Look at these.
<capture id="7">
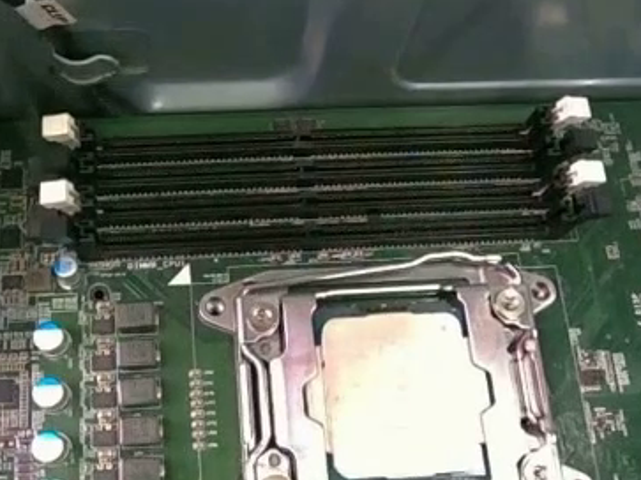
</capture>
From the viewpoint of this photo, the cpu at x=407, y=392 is 187 mm away.
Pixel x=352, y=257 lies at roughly 207 mm from the camera.
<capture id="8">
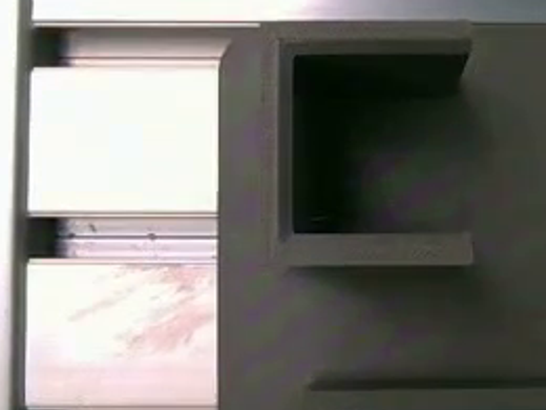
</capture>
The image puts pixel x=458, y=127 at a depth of 166 mm.
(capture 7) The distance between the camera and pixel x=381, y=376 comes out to 187 mm.
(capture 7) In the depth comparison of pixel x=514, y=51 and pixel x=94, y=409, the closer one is pixel x=94, y=409.
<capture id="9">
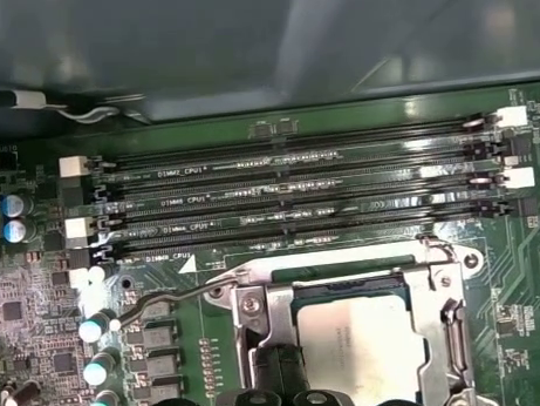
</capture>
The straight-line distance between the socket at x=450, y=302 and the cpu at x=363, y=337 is 34 mm.
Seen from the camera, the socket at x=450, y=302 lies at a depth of 171 mm.
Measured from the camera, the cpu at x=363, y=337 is 167 mm away.
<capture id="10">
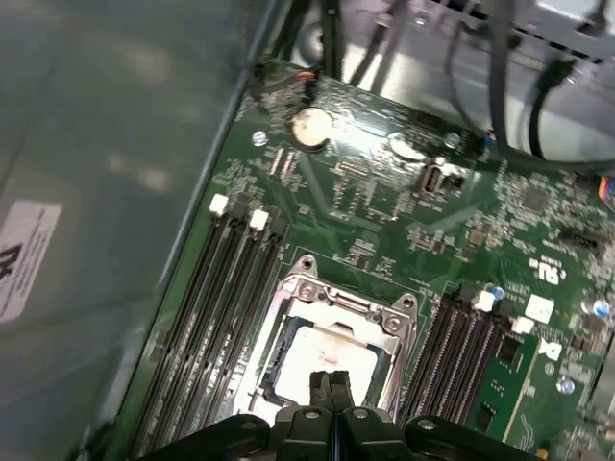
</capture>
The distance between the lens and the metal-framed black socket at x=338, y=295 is 193 mm.
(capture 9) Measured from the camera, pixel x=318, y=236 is 172 mm away.
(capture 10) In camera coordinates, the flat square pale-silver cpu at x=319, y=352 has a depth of 190 mm.
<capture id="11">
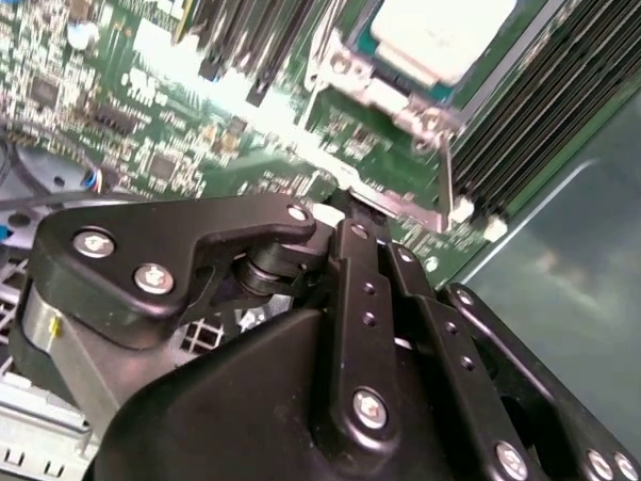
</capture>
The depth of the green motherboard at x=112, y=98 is 189 mm.
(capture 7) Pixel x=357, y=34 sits 199 mm from the camera.
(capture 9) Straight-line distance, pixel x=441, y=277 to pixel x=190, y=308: 92 mm.
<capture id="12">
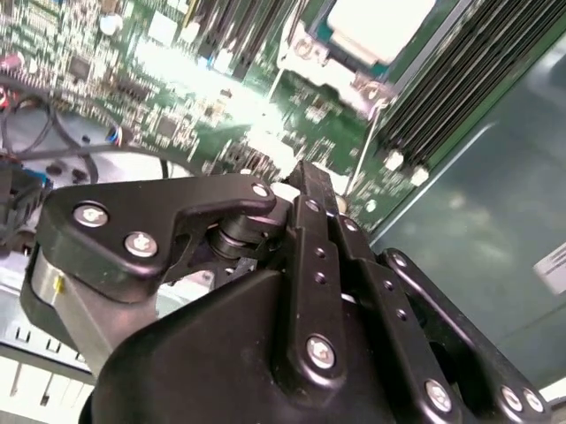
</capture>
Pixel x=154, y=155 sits 229 mm from the camera.
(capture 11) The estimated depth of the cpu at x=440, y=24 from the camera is 159 mm.
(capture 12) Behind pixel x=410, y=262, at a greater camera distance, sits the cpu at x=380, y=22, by 54 mm.
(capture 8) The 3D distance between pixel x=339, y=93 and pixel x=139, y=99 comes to 44 mm.
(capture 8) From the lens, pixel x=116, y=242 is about 182 mm away.
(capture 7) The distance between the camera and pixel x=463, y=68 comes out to 219 mm.
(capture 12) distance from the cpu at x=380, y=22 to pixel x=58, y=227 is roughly 178 mm
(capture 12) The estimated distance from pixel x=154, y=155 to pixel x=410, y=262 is 174 mm.
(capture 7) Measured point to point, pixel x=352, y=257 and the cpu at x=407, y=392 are 43 mm apart.
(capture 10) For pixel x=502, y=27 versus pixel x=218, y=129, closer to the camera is pixel x=502, y=27.
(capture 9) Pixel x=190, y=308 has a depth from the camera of 172 mm.
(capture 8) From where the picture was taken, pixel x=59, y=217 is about 184 mm away.
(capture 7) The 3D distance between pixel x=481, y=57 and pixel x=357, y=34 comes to 40 mm.
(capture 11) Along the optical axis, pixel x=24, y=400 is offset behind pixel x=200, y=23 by 30 mm.
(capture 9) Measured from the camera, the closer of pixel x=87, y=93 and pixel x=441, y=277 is pixel x=87, y=93.
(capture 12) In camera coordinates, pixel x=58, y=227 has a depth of 66 mm.
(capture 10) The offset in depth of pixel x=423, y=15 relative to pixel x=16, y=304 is 122 mm.
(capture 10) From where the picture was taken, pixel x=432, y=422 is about 103 mm away.
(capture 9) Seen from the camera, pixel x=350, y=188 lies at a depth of 172 mm.
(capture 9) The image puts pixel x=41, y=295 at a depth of 169 mm.
